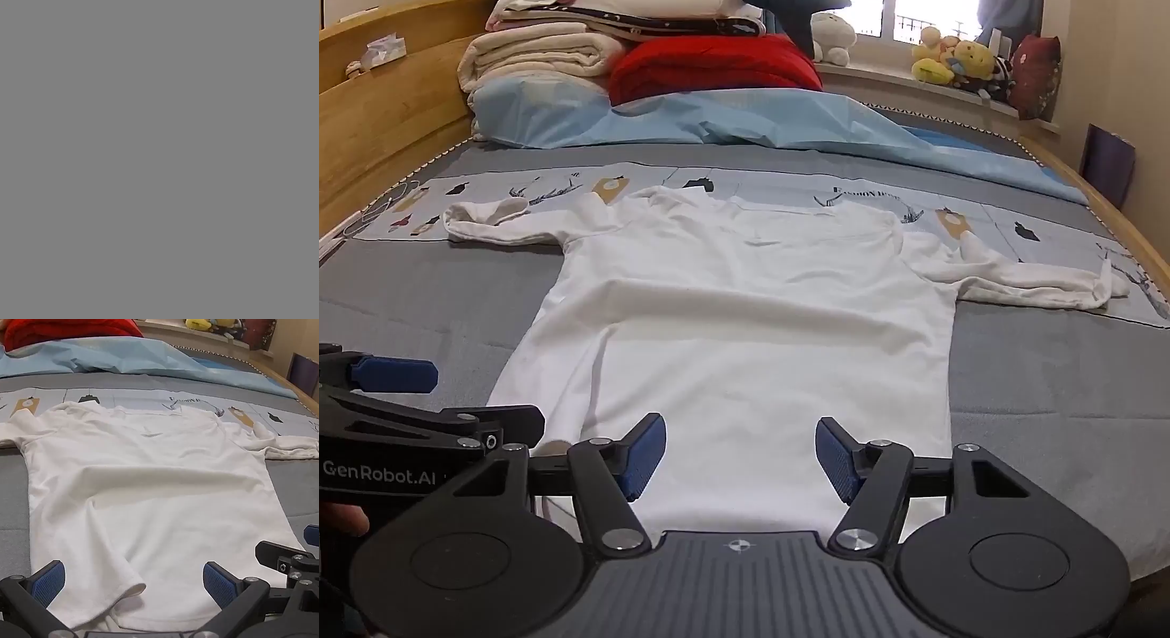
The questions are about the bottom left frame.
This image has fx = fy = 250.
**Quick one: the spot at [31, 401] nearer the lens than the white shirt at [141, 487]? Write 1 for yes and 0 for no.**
0

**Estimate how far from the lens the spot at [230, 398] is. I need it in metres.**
About 0.898 metres.

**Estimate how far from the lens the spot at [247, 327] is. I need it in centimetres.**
I'd estimate 142.1 centimetres.

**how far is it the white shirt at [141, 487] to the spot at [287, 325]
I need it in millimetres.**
Straight line: 1718 millimetres.

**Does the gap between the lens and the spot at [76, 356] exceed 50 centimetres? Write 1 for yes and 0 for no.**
1

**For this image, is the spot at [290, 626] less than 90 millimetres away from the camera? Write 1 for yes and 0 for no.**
1

